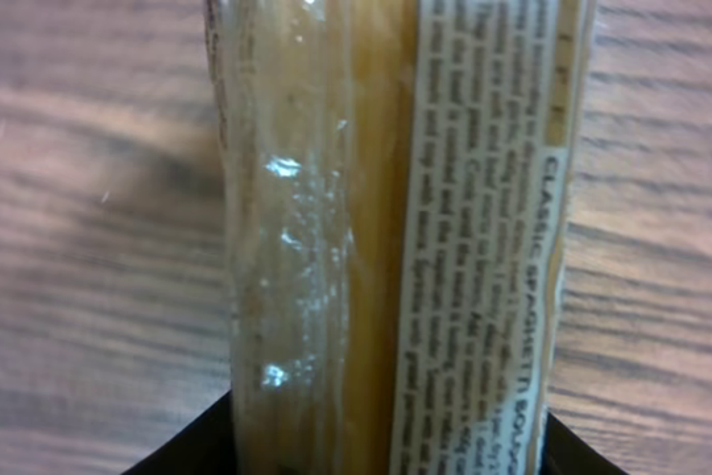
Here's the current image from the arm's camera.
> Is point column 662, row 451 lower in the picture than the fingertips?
yes
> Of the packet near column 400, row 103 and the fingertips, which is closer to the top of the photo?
the packet near column 400, row 103
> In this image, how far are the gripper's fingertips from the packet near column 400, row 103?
0.063 meters
